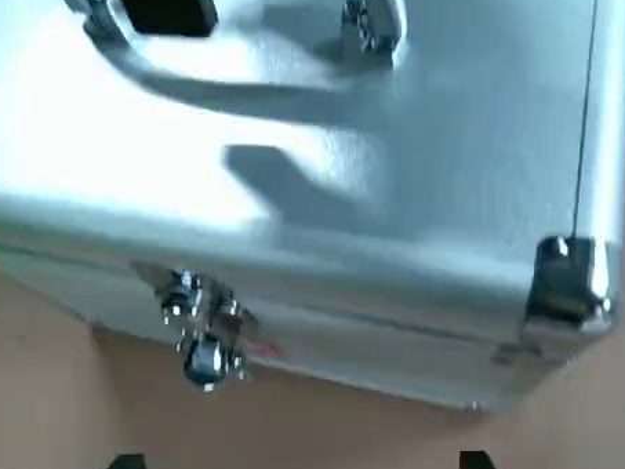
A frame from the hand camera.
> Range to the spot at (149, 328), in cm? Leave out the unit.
27.5
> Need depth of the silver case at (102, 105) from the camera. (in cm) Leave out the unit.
17.7
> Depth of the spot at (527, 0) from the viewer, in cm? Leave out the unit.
16.8
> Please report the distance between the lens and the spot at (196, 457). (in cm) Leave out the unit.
27.4
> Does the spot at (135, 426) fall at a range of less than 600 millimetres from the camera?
yep
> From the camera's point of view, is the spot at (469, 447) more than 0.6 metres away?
nope
